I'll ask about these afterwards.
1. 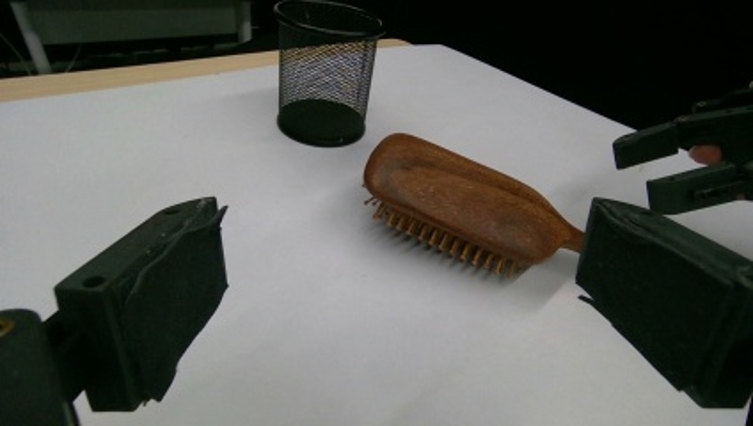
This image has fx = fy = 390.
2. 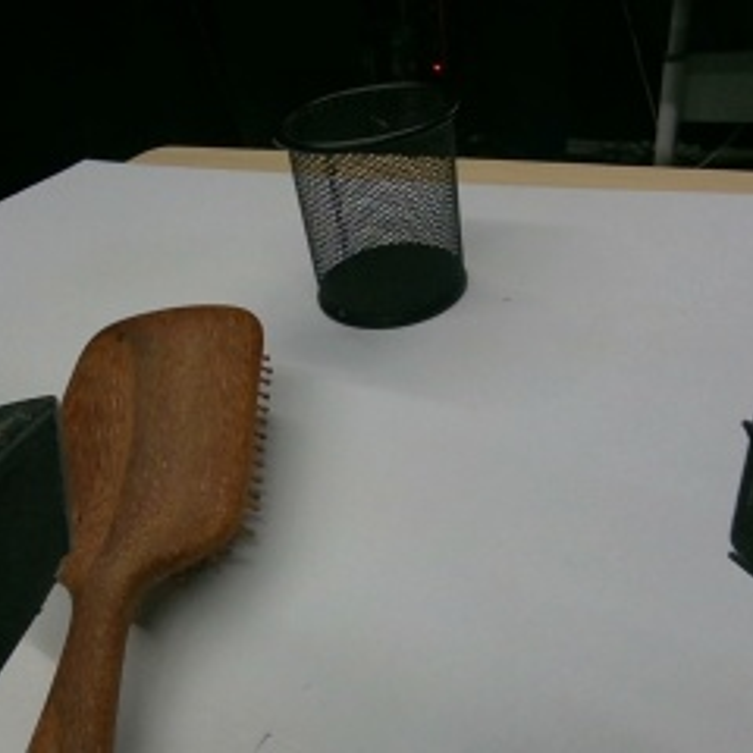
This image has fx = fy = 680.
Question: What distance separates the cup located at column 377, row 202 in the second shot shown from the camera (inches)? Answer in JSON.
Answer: {"value_in": 12.3}

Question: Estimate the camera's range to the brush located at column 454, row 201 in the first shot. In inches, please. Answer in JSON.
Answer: {"value_in": 9.3}

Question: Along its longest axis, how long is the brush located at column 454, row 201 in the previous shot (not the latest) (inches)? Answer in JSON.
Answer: {"value_in": 5.1}

